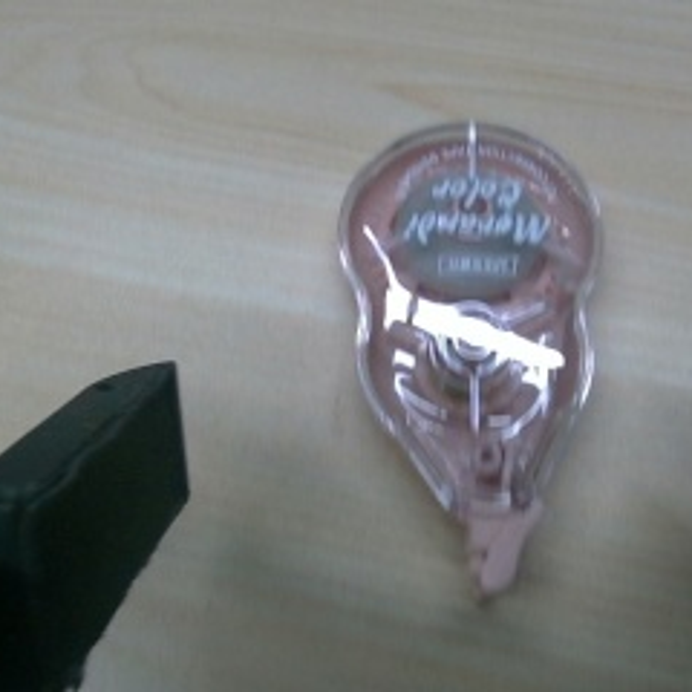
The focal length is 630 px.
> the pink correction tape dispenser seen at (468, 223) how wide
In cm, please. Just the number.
4.1
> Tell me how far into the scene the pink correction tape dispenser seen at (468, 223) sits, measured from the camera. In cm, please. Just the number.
11.7
